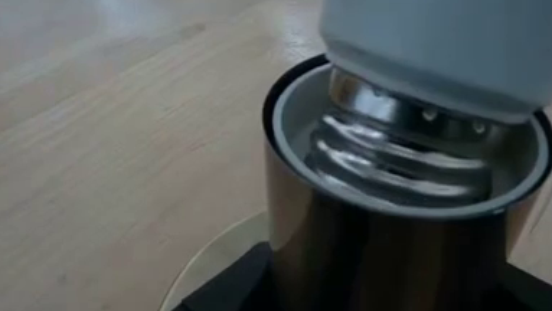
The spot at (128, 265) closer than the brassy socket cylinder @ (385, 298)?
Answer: No.
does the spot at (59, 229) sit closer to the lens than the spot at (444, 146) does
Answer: No.
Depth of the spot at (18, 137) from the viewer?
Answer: Roughly 182 millimeters.
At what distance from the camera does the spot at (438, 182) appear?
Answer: Roughly 61 millimeters.
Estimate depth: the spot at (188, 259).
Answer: Roughly 134 millimeters.
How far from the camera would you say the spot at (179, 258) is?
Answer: Roughly 135 millimeters.
